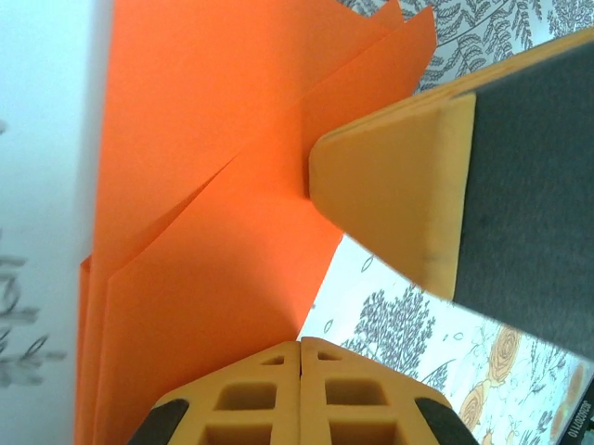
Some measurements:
<question>Does the spot at (224, 103) lie beyond 15 cm of the camera?</question>
<answer>No.</answer>
<question>Compute the depth of the spot at (124, 345) in camera coordinates. Use centimetres.</question>
<answer>6.6</answer>
<question>Give an estimate of the distance between the spot at (132, 376) and the spot at (186, 69). Use centimetres.</question>
<answer>5.8</answer>
<question>What's the camera's distance to the spot at (186, 69), in centimetres?</question>
<answer>6.7</answer>
<question>What's the distance to the spot at (360, 234) from the camera position, in centimetres?</question>
<answer>7.6</answer>
<question>What's the camera depth reading for the spot at (324, 24), in centimetres?</question>
<answer>8.4</answer>
